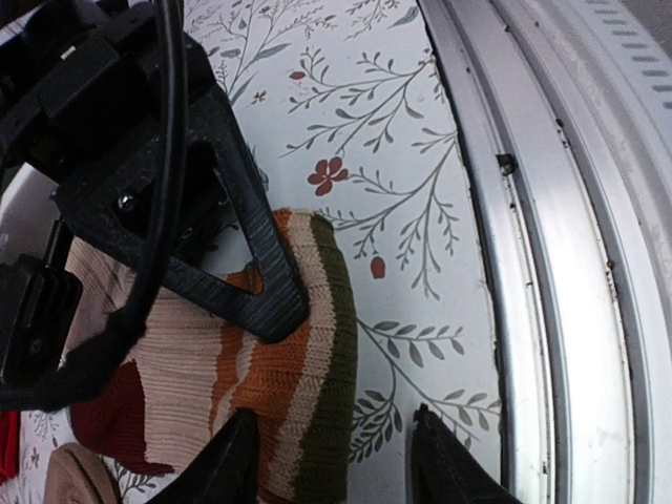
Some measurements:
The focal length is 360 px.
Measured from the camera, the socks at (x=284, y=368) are 94 mm away.
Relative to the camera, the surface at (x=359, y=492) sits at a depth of 97 mm.
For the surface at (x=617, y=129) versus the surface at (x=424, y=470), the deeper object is the surface at (x=617, y=129).
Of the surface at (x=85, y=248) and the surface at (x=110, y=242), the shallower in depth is the surface at (x=110, y=242).
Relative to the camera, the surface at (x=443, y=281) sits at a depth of 117 mm.
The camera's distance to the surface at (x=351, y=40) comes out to 188 mm.
